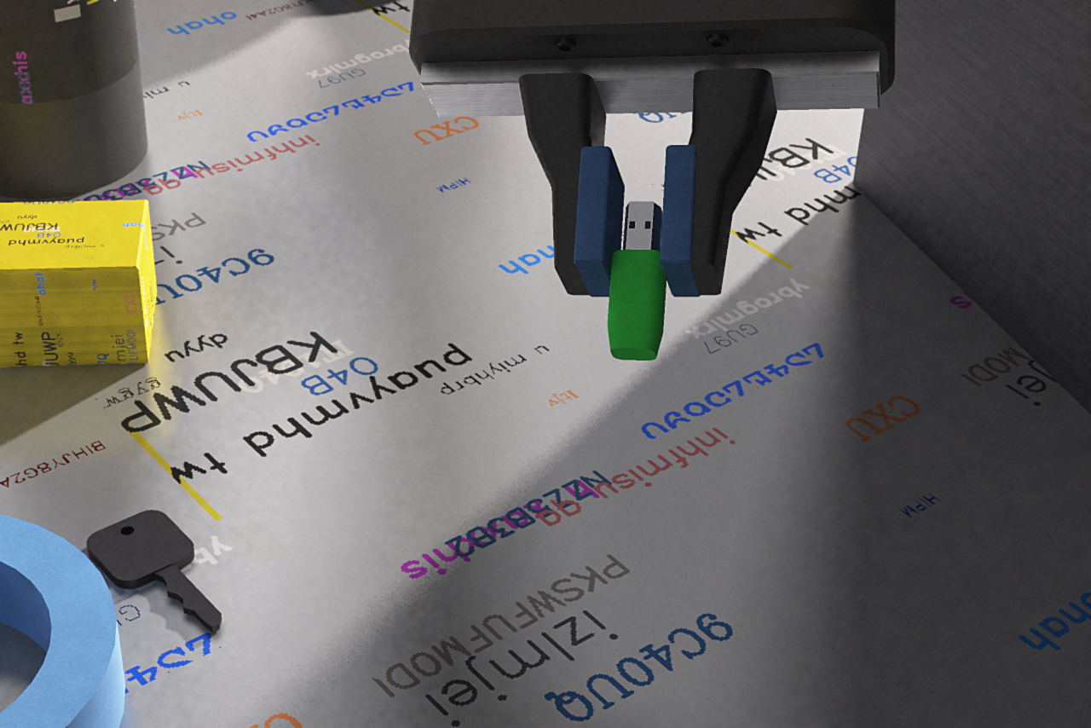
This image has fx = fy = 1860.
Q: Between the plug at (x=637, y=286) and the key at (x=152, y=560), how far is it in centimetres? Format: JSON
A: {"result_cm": 19.6}
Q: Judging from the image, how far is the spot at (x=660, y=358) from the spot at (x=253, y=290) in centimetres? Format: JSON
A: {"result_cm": 14.6}
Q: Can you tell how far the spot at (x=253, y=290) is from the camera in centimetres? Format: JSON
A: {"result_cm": 65.3}
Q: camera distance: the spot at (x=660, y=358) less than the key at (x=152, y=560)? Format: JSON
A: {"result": false}
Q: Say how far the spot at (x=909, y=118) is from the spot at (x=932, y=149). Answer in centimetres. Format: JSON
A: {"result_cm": 1.7}
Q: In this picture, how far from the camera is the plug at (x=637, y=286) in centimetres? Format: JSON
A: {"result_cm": 40.6}
